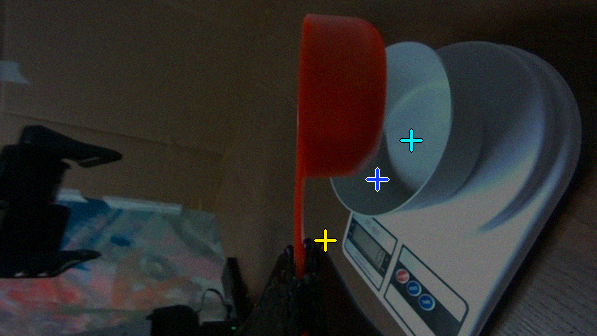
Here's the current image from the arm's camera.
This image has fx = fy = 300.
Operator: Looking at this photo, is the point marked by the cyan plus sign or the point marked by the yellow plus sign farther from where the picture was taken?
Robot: the point marked by the yellow plus sign
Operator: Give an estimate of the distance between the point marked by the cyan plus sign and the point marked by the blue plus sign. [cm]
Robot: around 4.1 centimeters
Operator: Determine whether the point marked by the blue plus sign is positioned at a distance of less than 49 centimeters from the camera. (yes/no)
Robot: yes
